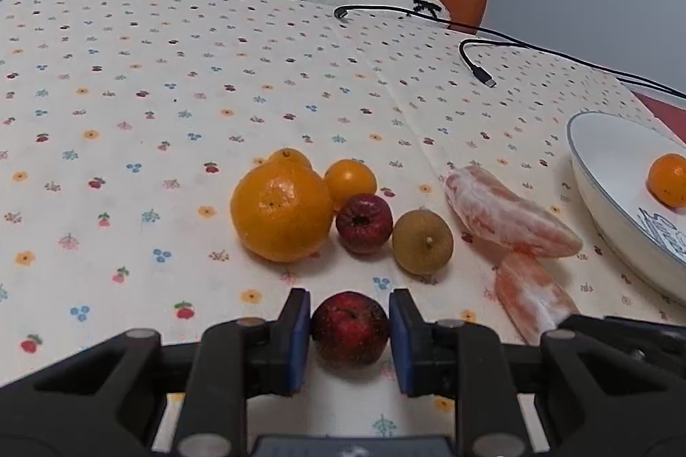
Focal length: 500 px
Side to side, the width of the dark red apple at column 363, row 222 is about 1.0 inches.
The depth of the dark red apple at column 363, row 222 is 8.1 inches.
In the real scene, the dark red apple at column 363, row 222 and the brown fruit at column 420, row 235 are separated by 0.9 inches, point to point.
